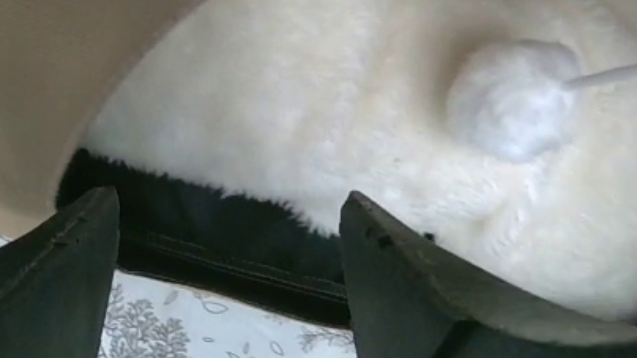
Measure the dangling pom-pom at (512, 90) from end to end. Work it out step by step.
Real size: about 3.5 cm
Edge pixels: (504, 159), (518, 42)
Size in pixels = sqrt((518 - 504)^2 + (159 - 42)^2) = 118 px
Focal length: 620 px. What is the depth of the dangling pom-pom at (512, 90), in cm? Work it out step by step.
Depth = focal length * real size / size in pixels = 620 * 3.5 / 118 = 18.4 cm
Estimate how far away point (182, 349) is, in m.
0.27
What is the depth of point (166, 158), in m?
0.20
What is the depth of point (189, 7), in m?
0.08
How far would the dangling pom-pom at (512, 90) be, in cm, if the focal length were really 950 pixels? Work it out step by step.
Depth = focal length * real size / size in pixels = 950 * 3.5 / 118 = 28.2 cm
